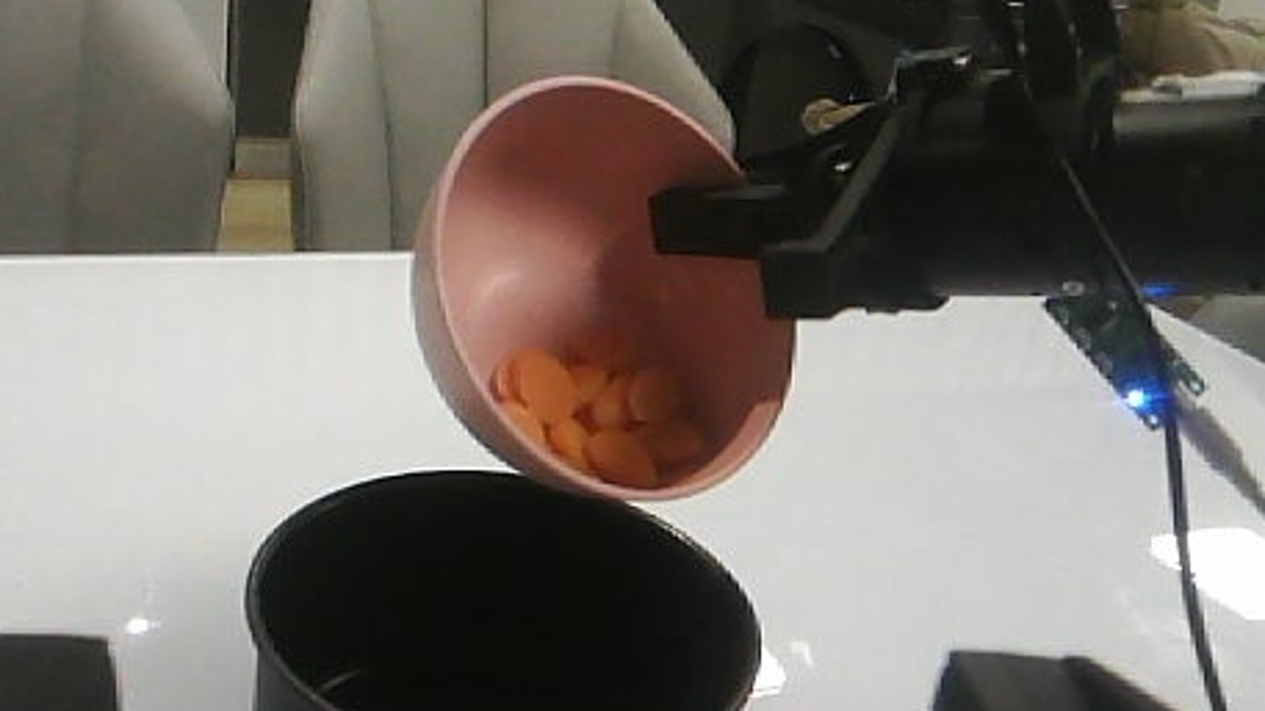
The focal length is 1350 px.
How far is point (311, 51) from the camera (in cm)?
129.6
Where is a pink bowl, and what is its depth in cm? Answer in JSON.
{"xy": [535, 253], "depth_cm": 45.2}
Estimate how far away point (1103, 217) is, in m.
0.363
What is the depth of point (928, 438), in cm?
81.1
